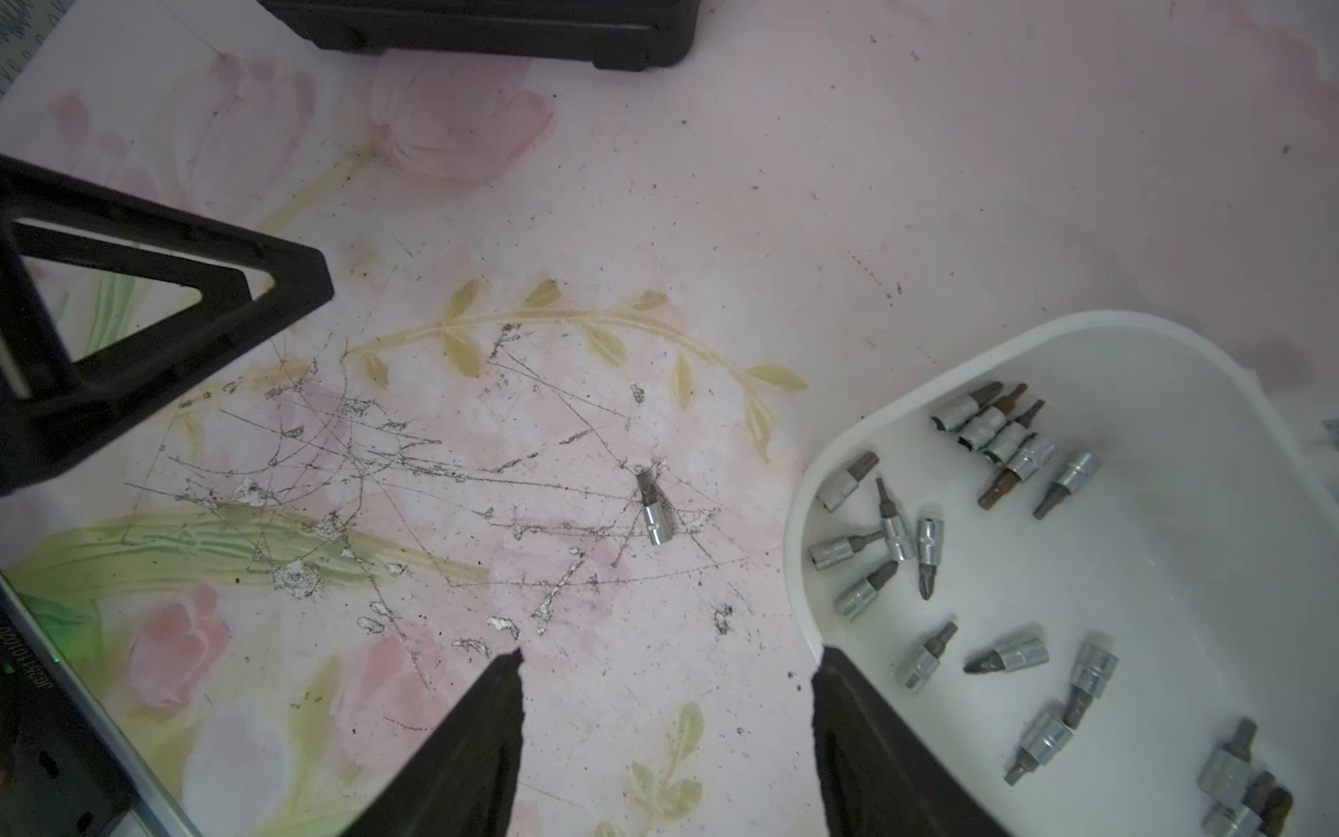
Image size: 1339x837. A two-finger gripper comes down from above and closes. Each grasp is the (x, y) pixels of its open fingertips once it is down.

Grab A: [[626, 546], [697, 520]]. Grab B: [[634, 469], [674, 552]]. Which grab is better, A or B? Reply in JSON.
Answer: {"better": "A", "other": "slips"}

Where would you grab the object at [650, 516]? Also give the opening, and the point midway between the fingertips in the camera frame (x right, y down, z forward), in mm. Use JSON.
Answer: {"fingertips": [[614, 527], [693, 492]], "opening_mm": 43, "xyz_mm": [-5, 47, 232]}

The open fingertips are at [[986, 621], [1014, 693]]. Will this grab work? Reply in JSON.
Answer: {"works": true}

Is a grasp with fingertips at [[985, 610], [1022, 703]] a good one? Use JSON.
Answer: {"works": true}

